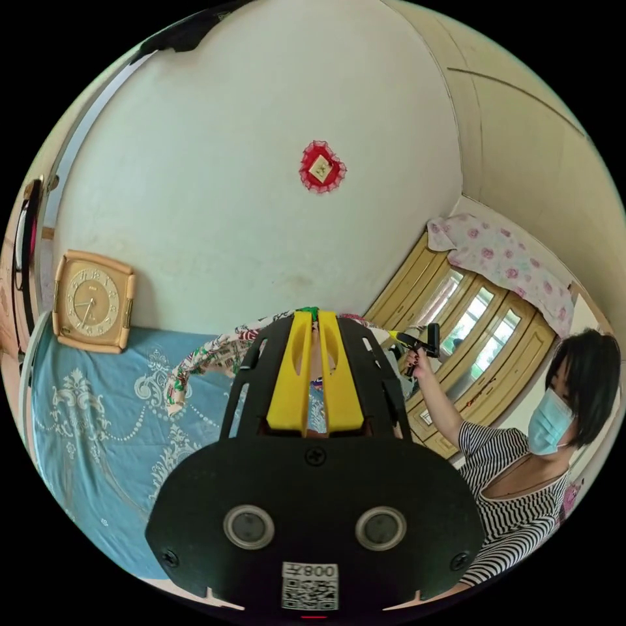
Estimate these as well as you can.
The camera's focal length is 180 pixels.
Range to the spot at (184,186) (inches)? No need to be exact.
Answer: 19
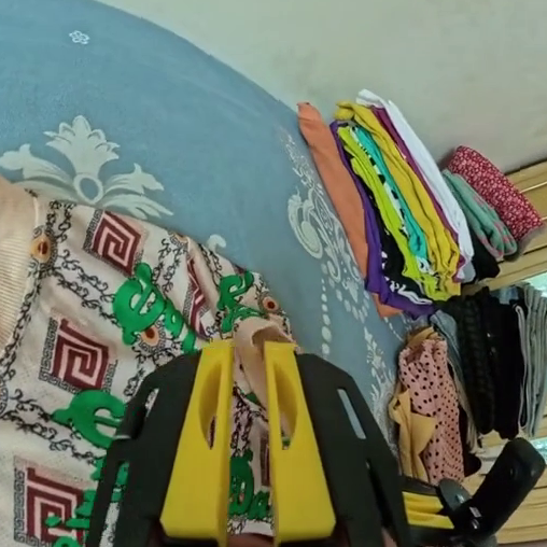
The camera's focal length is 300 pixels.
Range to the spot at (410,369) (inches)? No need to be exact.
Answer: 20
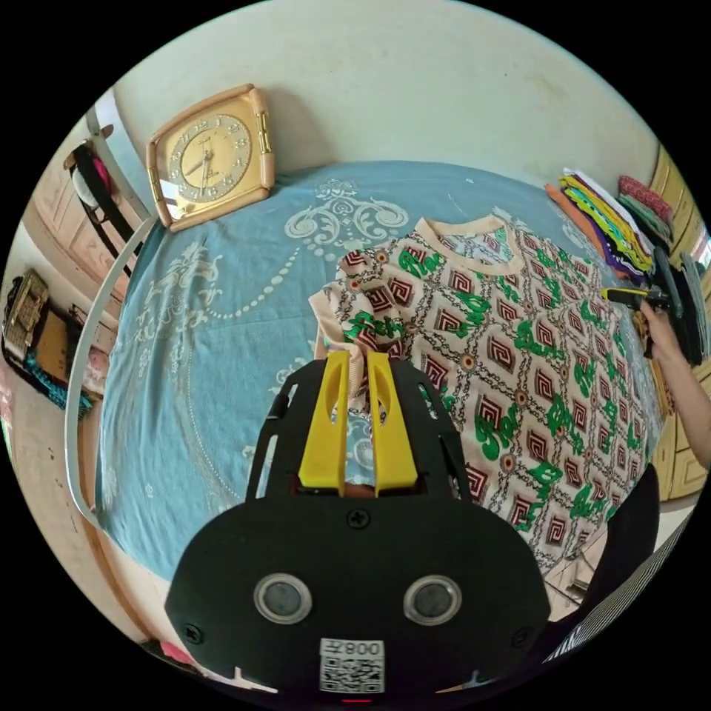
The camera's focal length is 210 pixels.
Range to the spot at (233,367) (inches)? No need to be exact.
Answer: 10
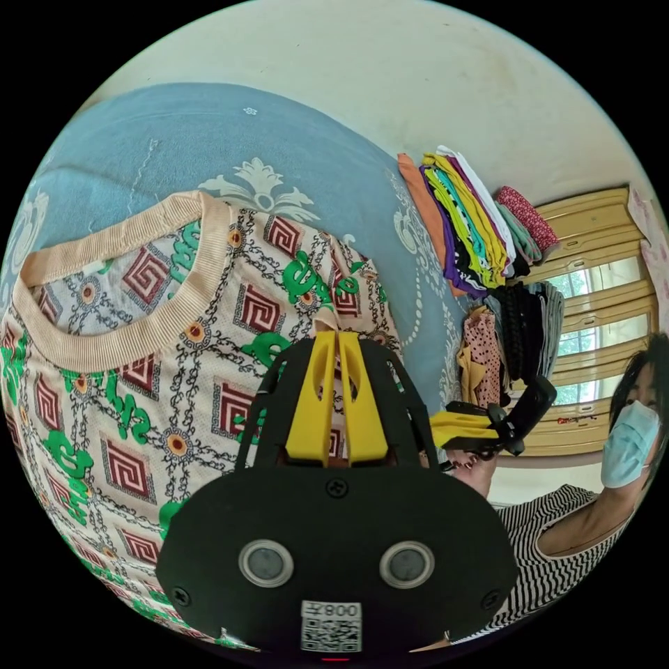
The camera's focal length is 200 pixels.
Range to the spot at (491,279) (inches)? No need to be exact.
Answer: 20
